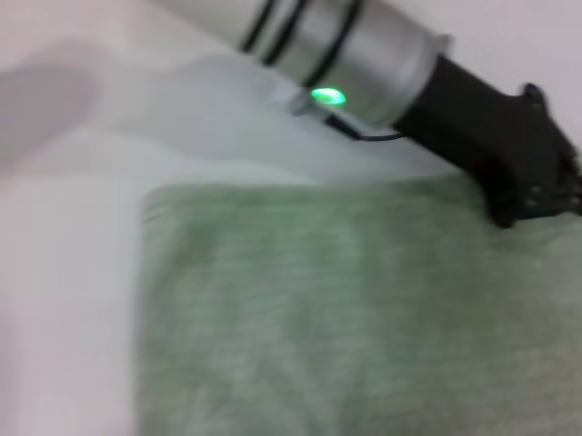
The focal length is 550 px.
The distance from the camera to the surface at (x=78, y=96) is 35.2 cm.
In this image, the depth of the surface at (x=366, y=223) is roughly 32.7 cm.
The surface at (x=27, y=371) lies at roughly 27.8 cm from the camera.
The difference in camera distance, the surface at (x=95, y=75) minus the surface at (x=554, y=395), is 7.0 cm.
Between the surface at (x=564, y=19) and the surface at (x=11, y=20), the one lying at greater depth is the surface at (x=564, y=19).
From the surface at (x=11, y=20) to the surface at (x=95, y=75) it is 7.6 cm.
